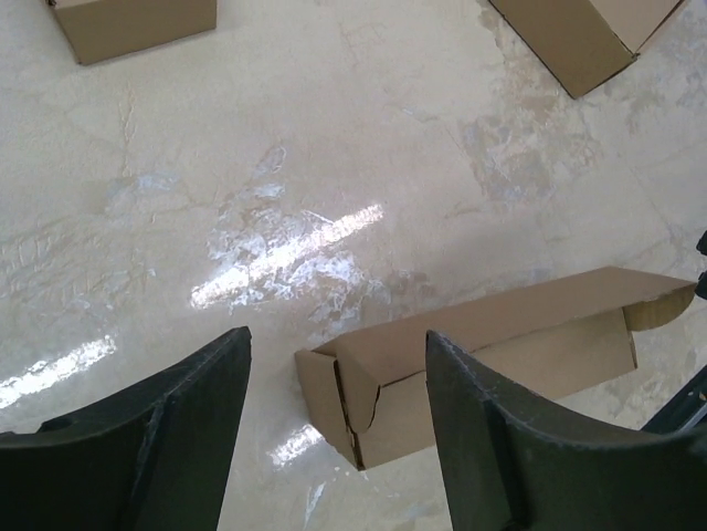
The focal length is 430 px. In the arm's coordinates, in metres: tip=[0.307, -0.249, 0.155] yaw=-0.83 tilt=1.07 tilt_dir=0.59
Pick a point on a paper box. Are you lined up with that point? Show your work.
Paper box: pixel (586, 39)
Spot straight below the gripper: (284, 349)
Offset right in the picture ~ 0.229 m
Offset up in the picture ~ 0.252 m
Picture right, in the arm's axes = (cos(yaw), sin(yaw)) = (cos(-0.83), sin(-0.83)) = (0.675, -0.738)
Picture up, in the arm's axes = (-sin(yaw), cos(yaw)) = (0.738, 0.675)
Move = offset right * picture right + offset up * picture up = 0.229 * (0.675, -0.738) + 0.252 * (0.738, 0.675) = (0.341, 0.001) m
New position = tip + move = (0.307, -0.249) + (0.341, 0.001) = (0.648, -0.248) m
Length of the move = sqrt(0.341**2 + 0.001**2) = 0.341 m
Lined up (within 0.02 m)? 0.341 >= 0.02, so no
